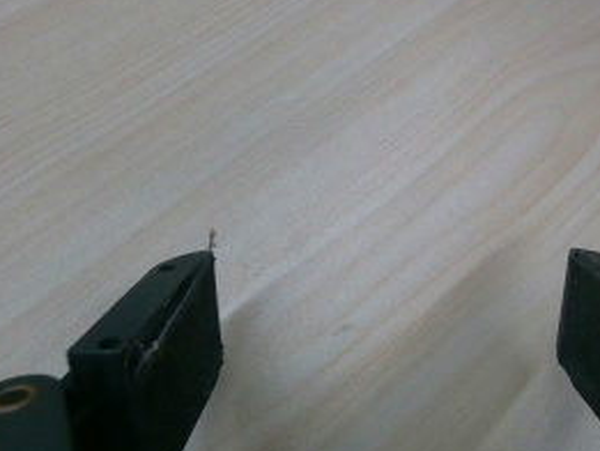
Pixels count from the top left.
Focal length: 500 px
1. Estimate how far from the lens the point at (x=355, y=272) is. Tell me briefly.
I'd say 11.9 cm.
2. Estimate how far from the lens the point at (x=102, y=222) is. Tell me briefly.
I'd say 12.7 cm.
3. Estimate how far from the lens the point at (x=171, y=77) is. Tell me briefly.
I'd say 14.5 cm.
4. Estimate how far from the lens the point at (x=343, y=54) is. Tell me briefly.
I'd say 14.6 cm.
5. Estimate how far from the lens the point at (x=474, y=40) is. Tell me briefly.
I'd say 14.7 cm.
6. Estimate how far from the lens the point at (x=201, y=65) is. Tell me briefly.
I'd say 14.6 cm.
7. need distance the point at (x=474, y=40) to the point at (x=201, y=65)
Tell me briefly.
Close to 8.1 cm.
